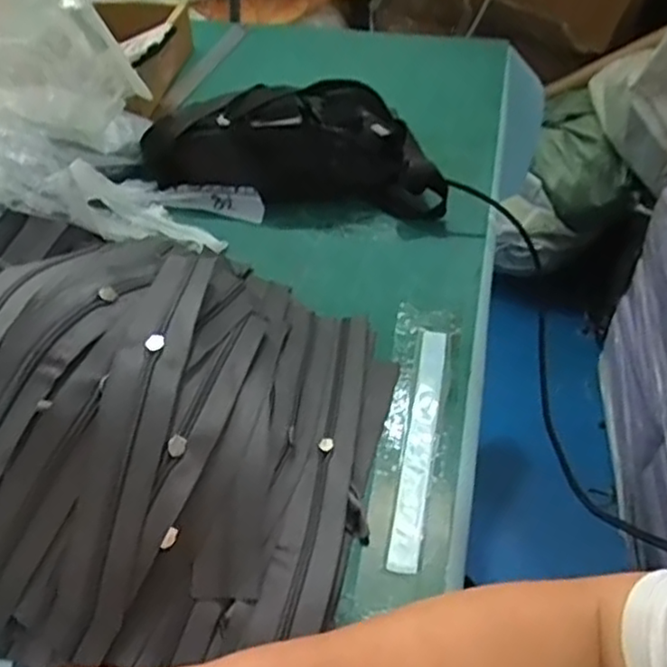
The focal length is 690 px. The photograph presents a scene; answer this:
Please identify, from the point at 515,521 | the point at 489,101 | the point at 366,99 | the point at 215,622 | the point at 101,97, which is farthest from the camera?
the point at 515,521

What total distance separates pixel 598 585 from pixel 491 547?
2.912 ft

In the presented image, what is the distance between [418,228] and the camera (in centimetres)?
68.2

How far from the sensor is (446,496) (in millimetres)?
467

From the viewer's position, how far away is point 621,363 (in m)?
1.37

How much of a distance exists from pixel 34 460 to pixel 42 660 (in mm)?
112

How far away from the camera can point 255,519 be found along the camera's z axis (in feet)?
1.38

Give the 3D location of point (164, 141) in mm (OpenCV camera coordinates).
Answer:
(-170, -194, 694)

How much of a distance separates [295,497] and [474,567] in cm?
82.1

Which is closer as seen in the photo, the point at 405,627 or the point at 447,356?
the point at 405,627

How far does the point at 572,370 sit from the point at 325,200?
3.205 ft

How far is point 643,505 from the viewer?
1186mm

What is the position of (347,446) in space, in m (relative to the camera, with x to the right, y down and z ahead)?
(0.010, 0.080, 0.486)

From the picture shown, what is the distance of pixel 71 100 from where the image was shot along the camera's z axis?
62.3 centimetres

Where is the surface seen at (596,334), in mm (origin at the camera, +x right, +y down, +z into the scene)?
(634, 3, 1658)

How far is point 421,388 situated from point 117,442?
24.2 cm

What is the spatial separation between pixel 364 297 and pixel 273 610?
0.29 m

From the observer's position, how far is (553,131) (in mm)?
1480

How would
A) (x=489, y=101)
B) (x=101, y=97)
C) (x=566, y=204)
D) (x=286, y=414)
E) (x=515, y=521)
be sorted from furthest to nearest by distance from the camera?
(x=566, y=204) → (x=515, y=521) → (x=489, y=101) → (x=101, y=97) → (x=286, y=414)

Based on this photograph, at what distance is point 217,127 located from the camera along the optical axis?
2.298 feet

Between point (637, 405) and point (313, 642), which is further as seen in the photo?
point (637, 405)

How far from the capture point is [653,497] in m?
1.15

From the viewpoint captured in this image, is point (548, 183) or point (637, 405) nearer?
point (637, 405)
